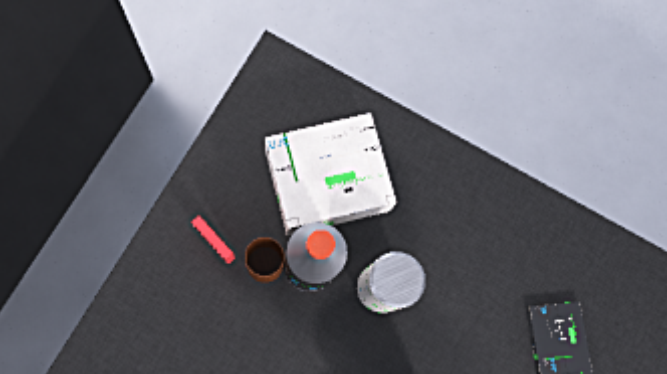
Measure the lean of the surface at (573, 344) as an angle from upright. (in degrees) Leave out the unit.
90

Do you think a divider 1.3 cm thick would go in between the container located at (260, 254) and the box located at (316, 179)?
yes

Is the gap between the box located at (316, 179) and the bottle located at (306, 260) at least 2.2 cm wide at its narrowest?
no

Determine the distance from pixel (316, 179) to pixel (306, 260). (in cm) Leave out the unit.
16.8

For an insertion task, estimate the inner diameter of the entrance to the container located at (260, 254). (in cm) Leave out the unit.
4.7

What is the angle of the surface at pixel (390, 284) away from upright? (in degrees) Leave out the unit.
90

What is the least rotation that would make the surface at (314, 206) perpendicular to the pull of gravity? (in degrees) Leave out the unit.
0

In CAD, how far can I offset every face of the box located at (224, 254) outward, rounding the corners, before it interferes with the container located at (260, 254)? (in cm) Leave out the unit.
1.7

